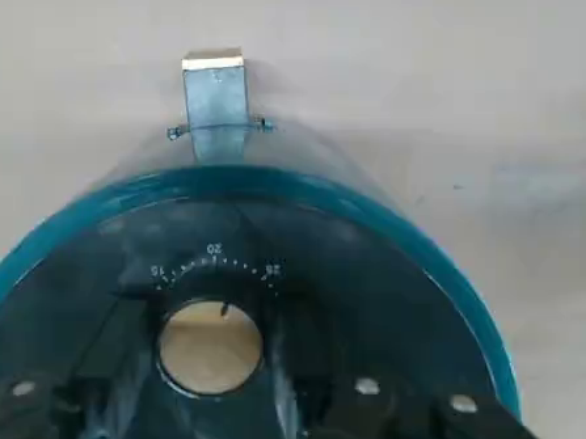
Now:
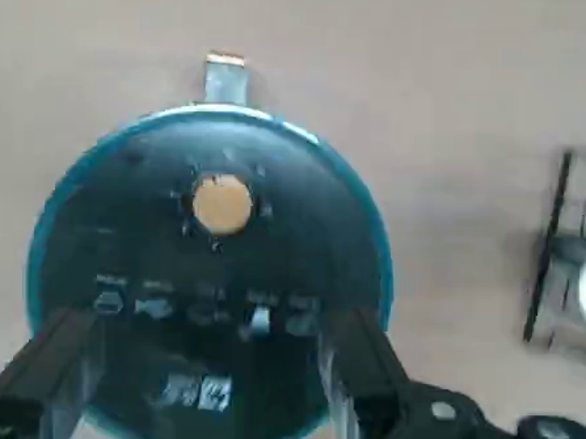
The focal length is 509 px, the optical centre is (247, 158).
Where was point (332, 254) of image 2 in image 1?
[414, 382]
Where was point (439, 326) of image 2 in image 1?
[544, 343]
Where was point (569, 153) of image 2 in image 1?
out of view
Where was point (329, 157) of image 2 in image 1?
[387, 227]
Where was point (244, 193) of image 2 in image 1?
[248, 327]
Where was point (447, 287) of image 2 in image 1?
[548, 293]
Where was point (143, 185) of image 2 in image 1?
[86, 320]
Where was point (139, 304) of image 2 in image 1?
out of view
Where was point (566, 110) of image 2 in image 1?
out of view
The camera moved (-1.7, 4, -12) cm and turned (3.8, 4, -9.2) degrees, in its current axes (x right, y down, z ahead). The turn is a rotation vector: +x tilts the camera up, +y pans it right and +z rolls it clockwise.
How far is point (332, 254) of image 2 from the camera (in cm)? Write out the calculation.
Same point in image 1: (414, 382)
Lens distortion: small
With the camera's turn undone = (414, 382) rotated by (-3.8, -4, 9.2) degrees = (340, 441)
Disparity in y = 441 - 254 = 187 px
Pixels from centre = 441 - 158 = 283 px
Depth = (focal length * move down - pixels from centre * move ahead) / disparity = (509 * 4 - 283 * (-12)) / 187 = (2036 - (-3396)) / 187 = 5432 / 187 = 29.0 cm
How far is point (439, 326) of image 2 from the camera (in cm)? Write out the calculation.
Same point in image 1: (544, 343)
Lens distortion: small
With the camera's turn undone = (544, 343) rotated by (-3.8, -4, 9.2) degrees = (471, 417)
Disparity in y = 417 - 326 = 91 px
Pixels from centre = 417 - 158 = 259 px
Depth = (focal length * move down - pixels from centre * move ahead) / disparity = (509 * 4 - 259 * (-12)) / 91 = (2036 - (-3108)) / 91 = 5144 / 91 = 56.5 cm
